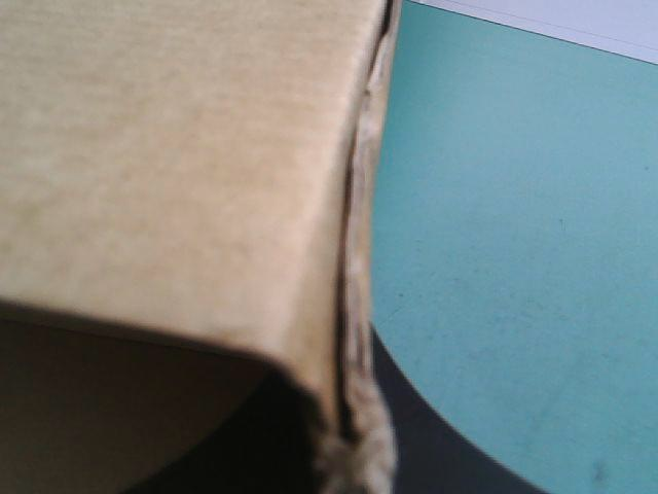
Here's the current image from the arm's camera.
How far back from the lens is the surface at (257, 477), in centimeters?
roughly 6.2 cm
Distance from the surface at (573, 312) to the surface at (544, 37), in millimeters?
roughly 272 mm
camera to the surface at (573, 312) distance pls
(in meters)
roughly 0.276 m
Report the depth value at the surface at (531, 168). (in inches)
roughly 13.5 in
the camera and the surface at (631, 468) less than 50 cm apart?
yes
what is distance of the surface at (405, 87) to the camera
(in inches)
roughly 15.3 in
